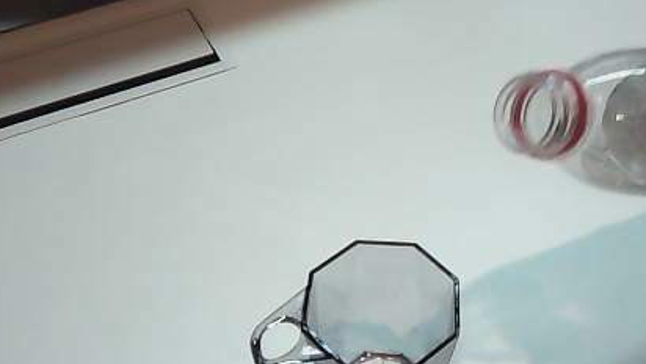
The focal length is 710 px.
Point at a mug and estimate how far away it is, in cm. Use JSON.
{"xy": [375, 316], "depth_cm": 42.9}
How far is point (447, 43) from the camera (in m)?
0.655
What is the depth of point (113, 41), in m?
0.676
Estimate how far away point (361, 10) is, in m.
0.695
